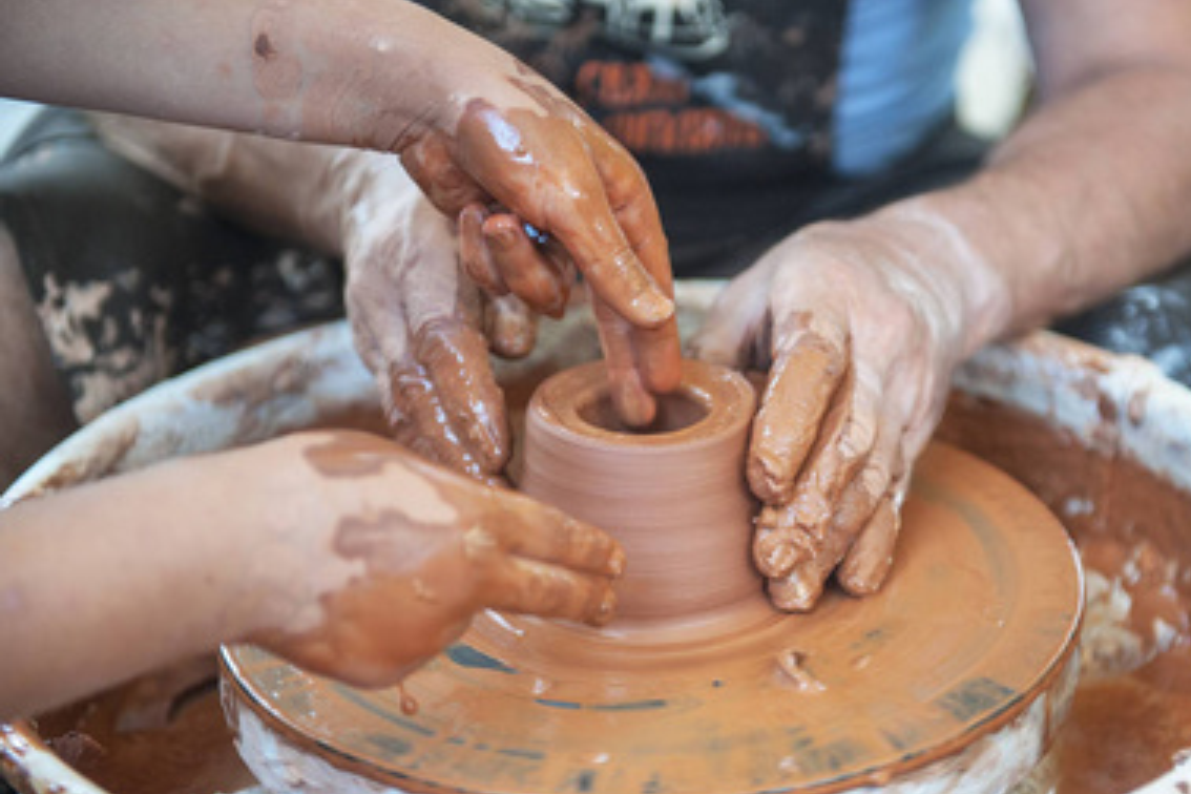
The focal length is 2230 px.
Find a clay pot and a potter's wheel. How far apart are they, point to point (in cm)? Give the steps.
Clay pot: at (653, 486), depth ≈ 86.0 cm
Potter's wheel: at (704, 719), depth ≈ 82.3 cm
Difference across the image ≈ 8.8 cm
Depth difference = 86.0 − 82.3 = 3.7 cm
Straight-line distance = √(difference across the image² + depth difference²) = √(8.8² + 3.7²) = 9.5 cm
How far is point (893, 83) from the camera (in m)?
1.27
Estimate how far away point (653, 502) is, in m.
0.86
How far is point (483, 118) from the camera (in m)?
0.87
